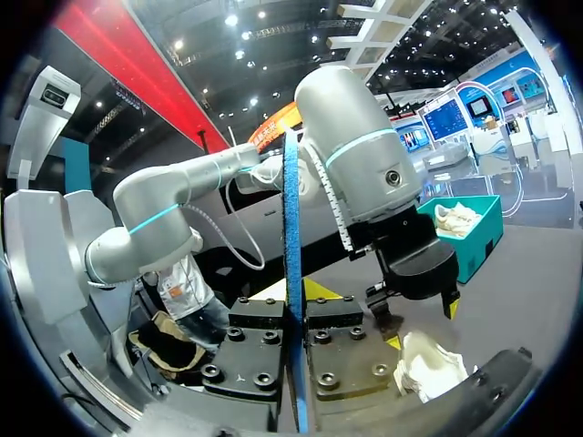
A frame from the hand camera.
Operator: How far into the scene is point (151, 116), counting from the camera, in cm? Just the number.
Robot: 413.5
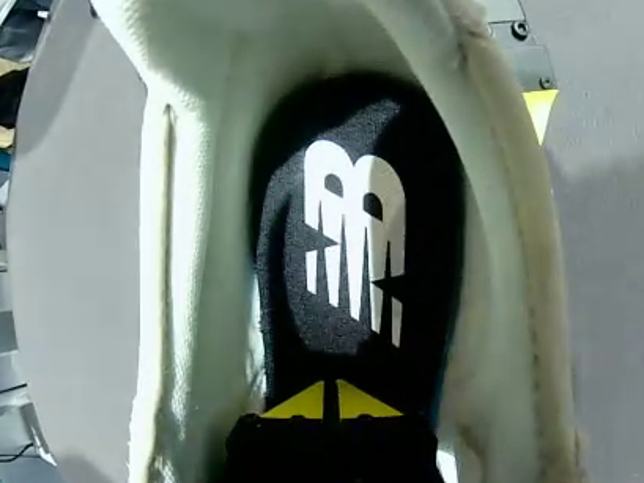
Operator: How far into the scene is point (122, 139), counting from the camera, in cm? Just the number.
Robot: 17.5
